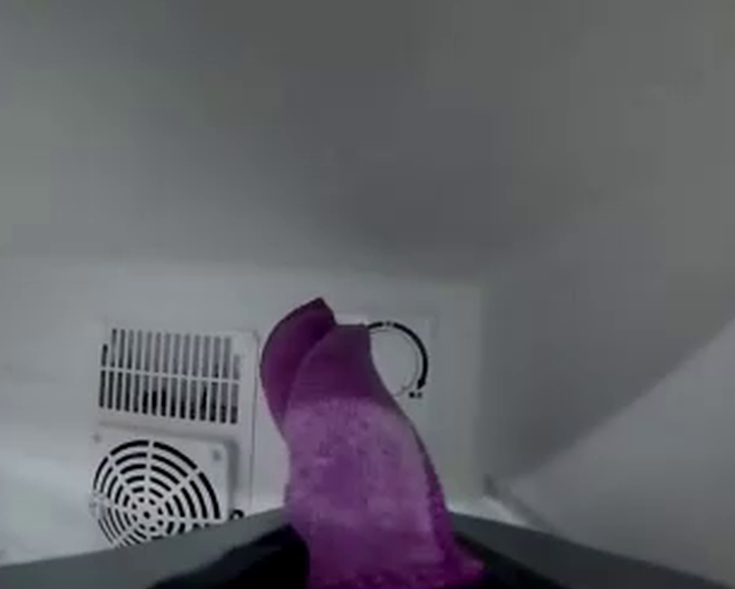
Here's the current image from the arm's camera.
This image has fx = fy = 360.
In this picture, how far from the camera is the fan grille seen at (157, 489) in inches? Use a full sentence. The depth at the fan grille seen at (157, 489) is 6.2 inches.
Let me know whether the spot at pixel (226, 354) is farther from the camera than 9 inches. no
At what distance from the camera does the spot at pixel (387, 308) appear in inches? Use a full sentence. The camera sees the spot at pixel (387, 308) at a depth of 6.9 inches.
For this image, determine the depth of the spot at pixel (111, 299). Answer in inches. Use a full sentence. The spot at pixel (111, 299) appears at a camera distance of 7.0 inches.
I'd like the distance from the camera to the spot at pixel (147, 469). Answer in inches. Use a full sentence. Measured from the camera, the spot at pixel (147, 469) is 6.2 inches away.
At what distance from the camera does the spot at pixel (188, 268) appear in inches? Use a full sentence. The spot at pixel (188, 268) lies at roughly 7.0 inches from the camera.
Find the depth of the spot at pixel (183, 419). Answer in inches. Use a full sentence. The distance from the camera to the spot at pixel (183, 419) is 6.6 inches.
Let me know the depth of the spot at pixel (435, 296). Answer in inches. Use a full sentence. The camera's distance to the spot at pixel (435, 296) comes out to 6.8 inches.
